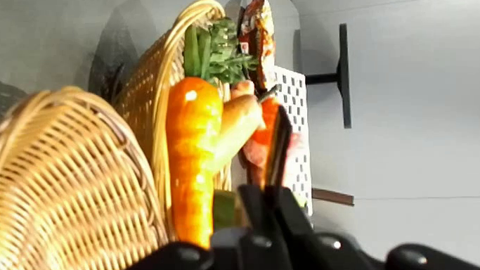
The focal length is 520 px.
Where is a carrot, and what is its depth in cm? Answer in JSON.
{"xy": [195, 102], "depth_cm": 31.8}
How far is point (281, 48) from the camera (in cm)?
127.7
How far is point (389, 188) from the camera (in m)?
3.187
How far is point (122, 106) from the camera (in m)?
0.341
